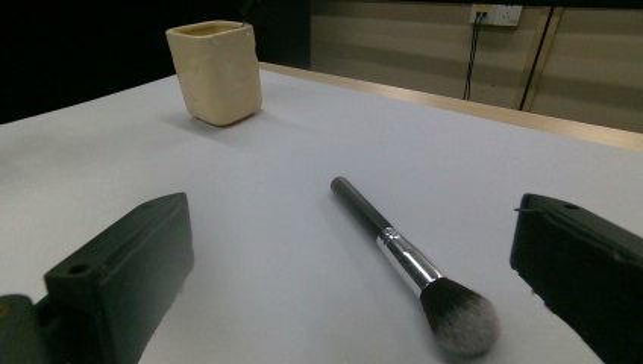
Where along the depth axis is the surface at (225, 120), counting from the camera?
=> 40.3 cm
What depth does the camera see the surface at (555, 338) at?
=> 17.1 cm
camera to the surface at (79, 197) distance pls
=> 29.8 cm
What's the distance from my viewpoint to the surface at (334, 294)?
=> 20.1 cm
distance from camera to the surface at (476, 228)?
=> 24.3 cm
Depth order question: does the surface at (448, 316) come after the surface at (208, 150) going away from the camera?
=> no
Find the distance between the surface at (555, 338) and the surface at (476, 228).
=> 8.6 cm
